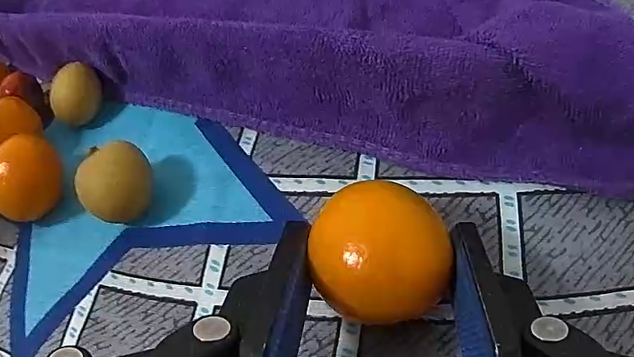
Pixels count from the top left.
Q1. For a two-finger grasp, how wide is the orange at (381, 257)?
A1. About 1.2 inches

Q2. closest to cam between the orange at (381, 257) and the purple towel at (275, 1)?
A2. The orange

